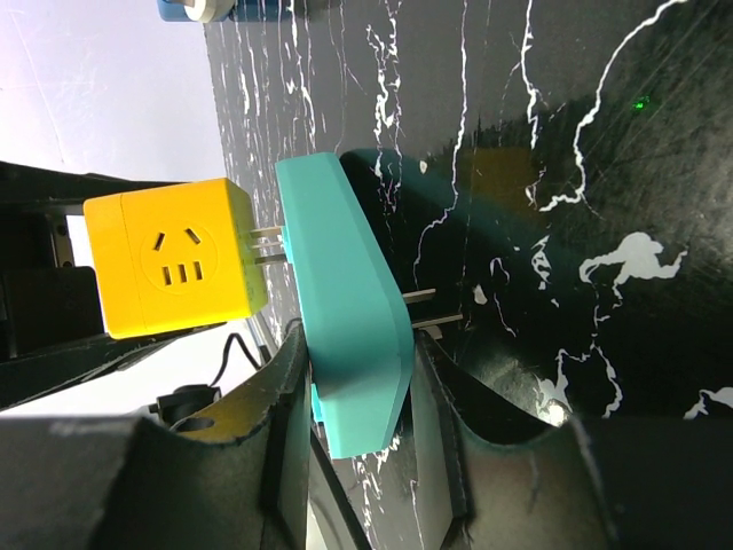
The yellow cube @ (172, 269): more than 7 centimeters from the lens or not? Write 1 for yes and 0 for no. 1
Distance between pixel (481, 101) and the yellow cube @ (172, 269) please
Roughly is fine. 13 centimeters.
Distance between pixel (215, 300) and pixel (641, 389) please
Roughly is fine. 15 centimeters.
Tell me the distance between the camera and pixel (474, 84). Roughly is fine. 12 centimeters.
What's the depth of pixel (70, 332) in this frame? Roughly is fine. 23 centimeters.
Estimate the camera's range to pixel (668, 99). Roughly is fine. 8 centimeters.
Tell me the depth offset from pixel (641, 389) to pixel (481, 101). Roughly is fine. 3 centimeters.
